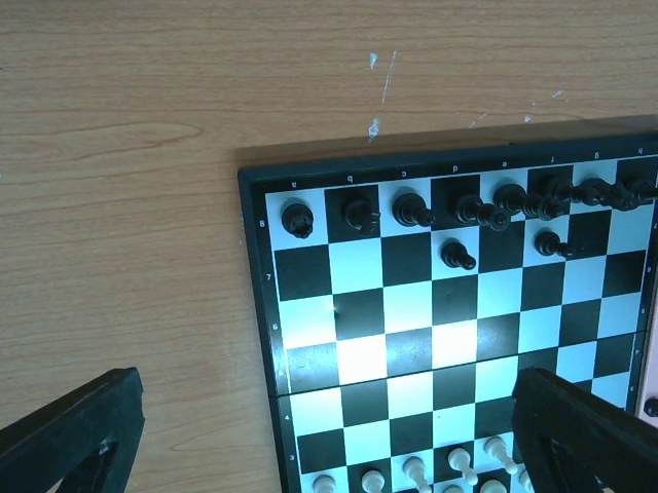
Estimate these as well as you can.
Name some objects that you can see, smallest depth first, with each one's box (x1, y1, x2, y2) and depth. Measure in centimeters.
black chess piece: [282, 203, 314, 239]; 21.3 cm
black chess piece: [343, 197, 380, 237]; 22.1 cm
black chess piece: [393, 193, 435, 227]; 22.5 cm
black chess piece: [454, 194, 511, 231]; 23.0 cm
black chess piece: [543, 176, 601, 204]; 24.0 cm
black chess piece: [440, 241, 476, 270]; 24.1 cm
black chess piece: [626, 179, 658, 201]; 25.0 cm
chessboard: [239, 134, 658, 493]; 25.1 cm
black chess piece: [535, 231, 576, 259]; 25.3 cm
white chess piece: [403, 457, 432, 493]; 27.9 cm
white chess piece: [448, 448, 478, 486]; 28.3 cm
white chess piece: [484, 437, 518, 475]; 28.8 cm

